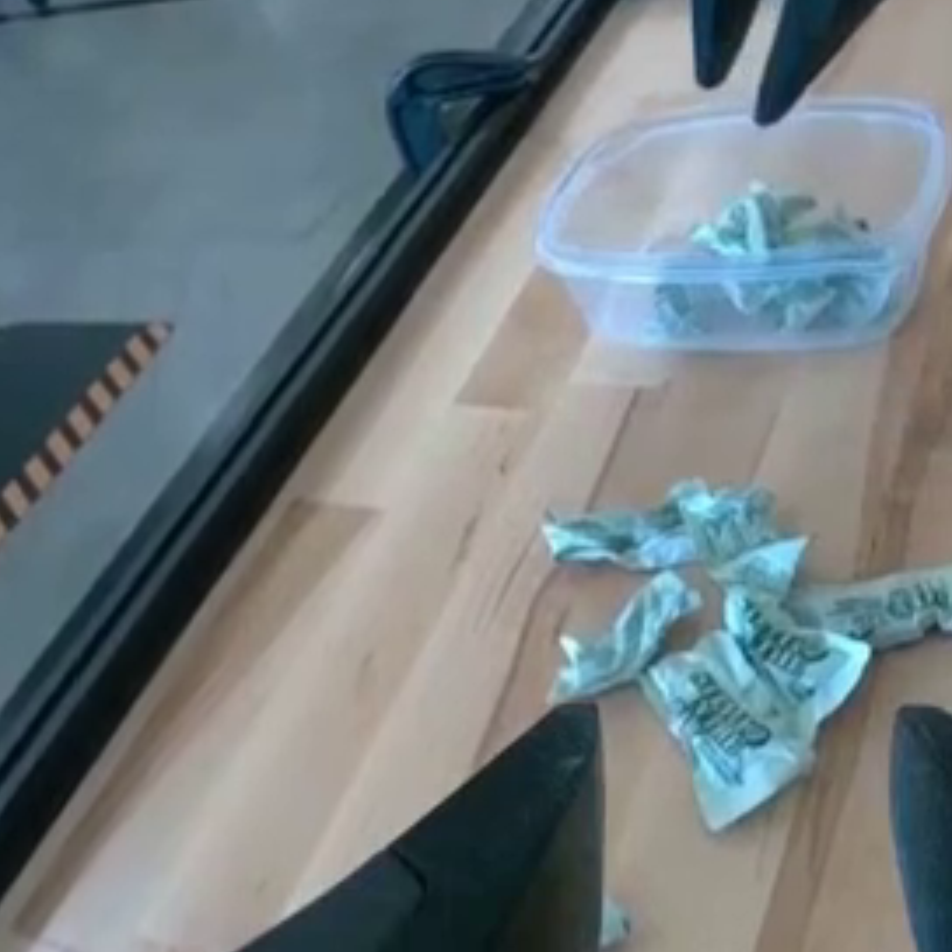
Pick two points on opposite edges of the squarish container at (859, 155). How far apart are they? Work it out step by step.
Real span ~ 14.5 cm
Edges: (540, 225), (932, 225)
Span in pixels = 932 - 540 = 392 px
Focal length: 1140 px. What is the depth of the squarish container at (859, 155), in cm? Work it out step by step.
Depth = focal length * real span / span in pixels = 1140 * 14.5 / 392 = 42.2 cm
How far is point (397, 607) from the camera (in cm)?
37.7
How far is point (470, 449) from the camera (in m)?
0.419
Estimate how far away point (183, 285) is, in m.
2.296
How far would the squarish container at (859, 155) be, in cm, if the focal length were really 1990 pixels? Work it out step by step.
Depth = focal length * real span / span in pixels = 1990 * 14.5 / 392 = 73.6 cm
